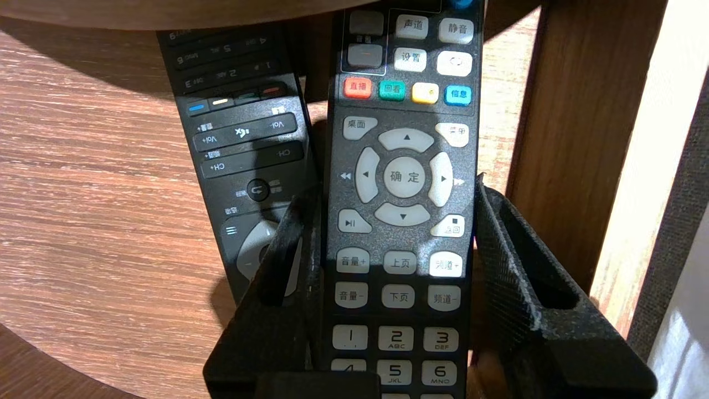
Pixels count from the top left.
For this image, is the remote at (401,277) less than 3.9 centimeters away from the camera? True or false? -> False.
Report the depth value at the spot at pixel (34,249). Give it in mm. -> 172 millimeters.
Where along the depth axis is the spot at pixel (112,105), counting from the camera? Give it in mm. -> 156 millimeters.
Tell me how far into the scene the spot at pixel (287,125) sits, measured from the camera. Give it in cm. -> 13.2 centimeters.
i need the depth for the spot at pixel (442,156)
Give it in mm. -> 90 millimeters.
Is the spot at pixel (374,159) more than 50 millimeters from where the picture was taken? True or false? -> True.
